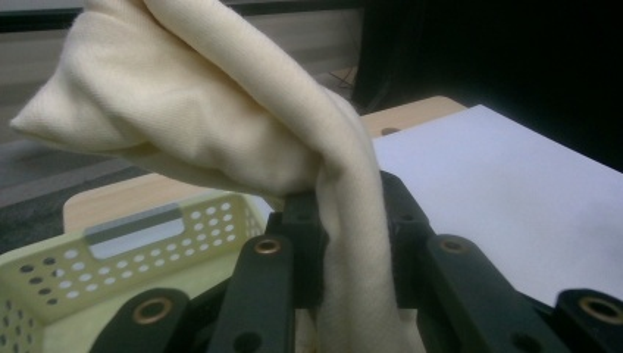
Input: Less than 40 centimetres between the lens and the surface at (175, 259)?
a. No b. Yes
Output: b
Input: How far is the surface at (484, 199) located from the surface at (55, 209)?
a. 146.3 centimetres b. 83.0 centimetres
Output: a
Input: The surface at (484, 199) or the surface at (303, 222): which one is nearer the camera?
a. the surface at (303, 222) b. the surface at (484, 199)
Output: a
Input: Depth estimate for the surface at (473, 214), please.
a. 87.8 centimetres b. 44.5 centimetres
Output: b
